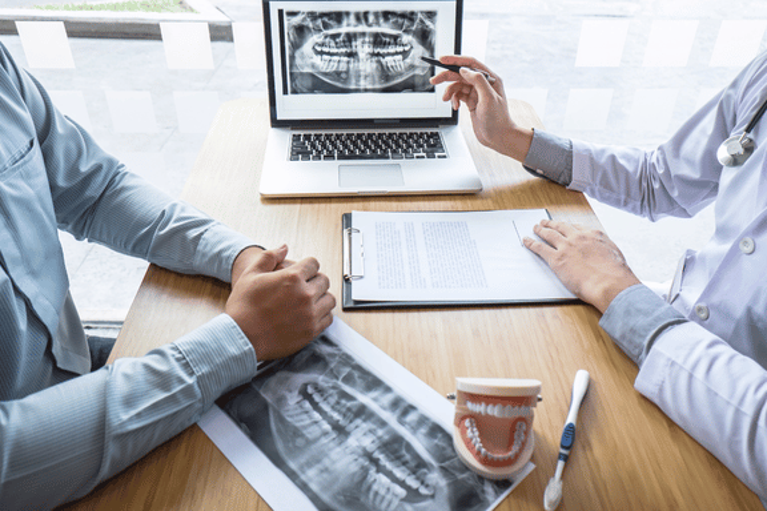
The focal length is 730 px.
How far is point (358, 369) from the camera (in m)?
0.867
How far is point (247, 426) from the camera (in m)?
0.808
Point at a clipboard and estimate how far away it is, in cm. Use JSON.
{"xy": [357, 274], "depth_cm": 98.1}
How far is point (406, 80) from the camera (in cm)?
127.0
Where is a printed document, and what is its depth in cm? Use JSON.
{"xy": [449, 257], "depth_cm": 101.9}
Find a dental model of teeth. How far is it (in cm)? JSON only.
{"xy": [494, 425], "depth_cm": 76.3}
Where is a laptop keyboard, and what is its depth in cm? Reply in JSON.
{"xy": [366, 145], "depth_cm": 124.5}
